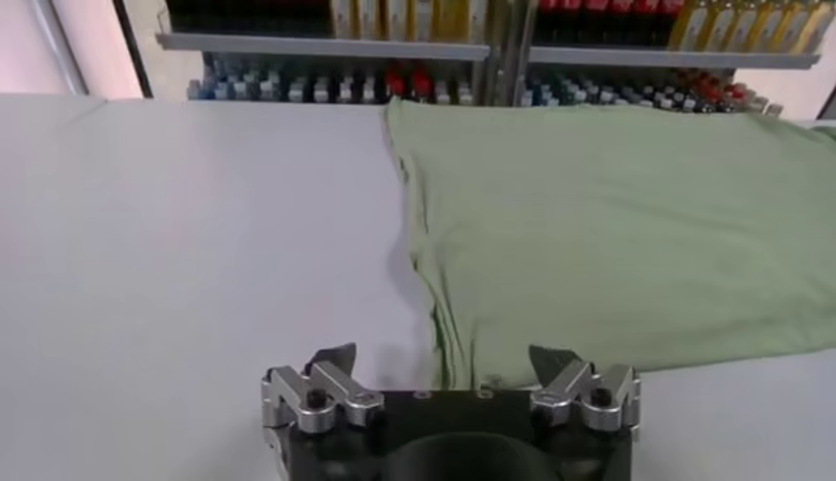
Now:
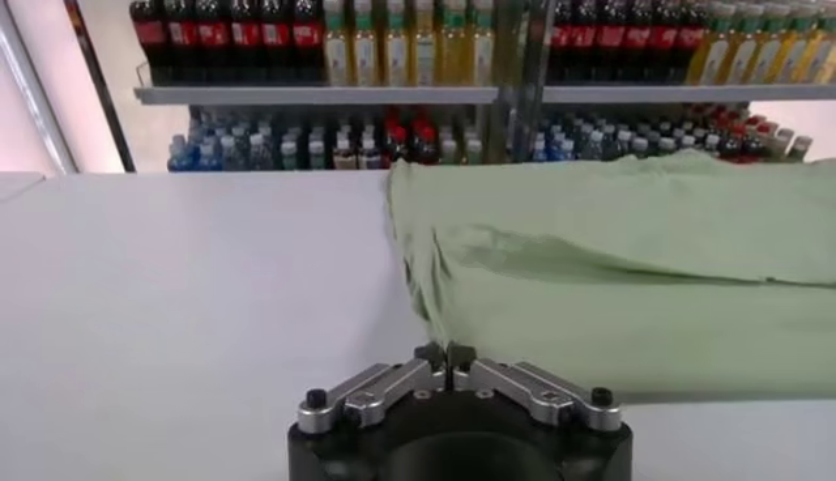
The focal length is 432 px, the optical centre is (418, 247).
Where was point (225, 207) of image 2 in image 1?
[248, 126]
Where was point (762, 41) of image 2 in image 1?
[740, 10]
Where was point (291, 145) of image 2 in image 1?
[298, 93]
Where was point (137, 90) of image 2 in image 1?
[158, 36]
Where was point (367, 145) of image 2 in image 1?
[368, 96]
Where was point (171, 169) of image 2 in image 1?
hidden
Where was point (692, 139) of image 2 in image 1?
[671, 102]
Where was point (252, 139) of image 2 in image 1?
[262, 85]
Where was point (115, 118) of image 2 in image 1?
[139, 60]
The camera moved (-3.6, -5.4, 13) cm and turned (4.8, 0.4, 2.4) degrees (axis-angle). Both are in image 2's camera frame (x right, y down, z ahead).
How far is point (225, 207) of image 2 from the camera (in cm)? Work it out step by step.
In image 1: (248, 126)
Lens distortion: small
With the camera's turn undone = (248, 126) rotated by (-4.8, -0.4, -2.4) degrees = (244, 171)
Parallax in y = 171 − 207 = -36 px
Pixels from centre = 171 − 247 = -76 px
Depth = (focal length × move down − pixels from centre × move ahead) / parallax = (432 × (-5.4) − (-76) × 13) / (-36) = (-2332.8 − (-988)) / (-36) = -1344.8 / (-36) = 37.4 cm
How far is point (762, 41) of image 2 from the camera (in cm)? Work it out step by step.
In image 1: (740, 10)
Lens distortion: small
With the camera's turn undone = (740, 10) rotated by (-4.8, -0.4, -2.4) degrees = (713, 44)
Parallax in x = 713 − 762 = -49 px
Pixels from centre = 713 − 418 = 295 px
Depth = (focal length × move right − pixels from centre × move ahead) / parallax = (432 × (-3.6) − 295 × 13) / (-49) = (-1555.2 − 3835) / (-49) = -5390.2 / (-49) = 110.0 cm
